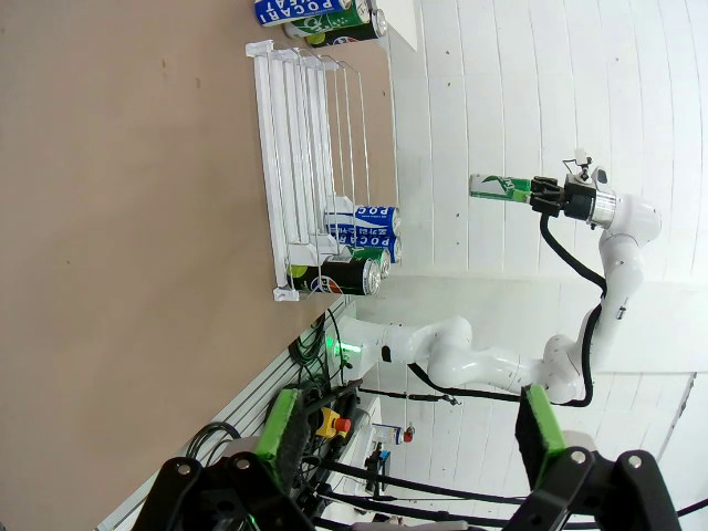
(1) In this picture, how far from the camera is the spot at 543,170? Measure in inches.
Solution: I'd say 70.4 in.
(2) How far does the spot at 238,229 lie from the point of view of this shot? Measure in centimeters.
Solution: About 50.8 cm from the camera.
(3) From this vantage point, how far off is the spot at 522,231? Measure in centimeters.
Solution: Depth: 190.2 cm.
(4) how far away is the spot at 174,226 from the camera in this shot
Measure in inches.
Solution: Roughly 15.8 in from the viewpoint.
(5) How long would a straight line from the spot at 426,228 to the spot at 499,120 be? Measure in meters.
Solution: roughly 0.699 m
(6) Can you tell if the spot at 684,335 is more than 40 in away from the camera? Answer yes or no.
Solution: yes
